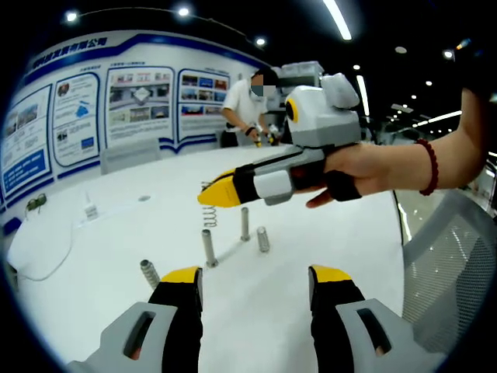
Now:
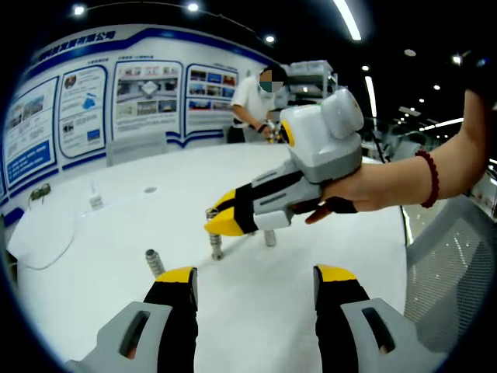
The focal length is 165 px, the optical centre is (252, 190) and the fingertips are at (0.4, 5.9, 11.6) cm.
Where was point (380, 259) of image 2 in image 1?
[377, 260]
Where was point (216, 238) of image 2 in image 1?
[210, 246]
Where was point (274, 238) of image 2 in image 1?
[268, 243]
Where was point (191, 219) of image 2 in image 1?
[185, 226]
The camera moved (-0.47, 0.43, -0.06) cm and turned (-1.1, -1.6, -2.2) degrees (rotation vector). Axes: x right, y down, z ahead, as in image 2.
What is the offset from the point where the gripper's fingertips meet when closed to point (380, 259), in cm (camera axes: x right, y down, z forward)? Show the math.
Match in image 1: (377, 260)
Lens distortion: too large to triangulate
Depth by eye ~ 19.3 cm
Right of the camera ~ 21.3 cm
Down from the camera ~ 11.5 cm
From the fingertips = (right, down, depth) - fingertips = (21.3, 11.5, 19.3) - (0.4, 5.9, 11.6) = (20.9, 5.6, 7.7) cm
Is that point where the fingertips would close? no
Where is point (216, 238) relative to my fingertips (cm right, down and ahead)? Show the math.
Match in image 1: (210, 246)
Lens distortion: small
Without the rotation = (210, 246) rotated by (1.1, 1.6, 2.2) degrees = (213, 241)
Parallax in x = 213 - 216 = -3 px, too small to triangulate
Depth by eye ~ 19.9 cm
Right of the camera ~ -4.6 cm
Down from the camera ~ 6.0 cm
From the fingertips = (right, down, depth) - fingertips = (-4.6, 6.0, 19.9) - (0.4, 5.9, 11.6) = (-5.0, 0.1, 8.3) cm
Is that point where the fingertips would close? no
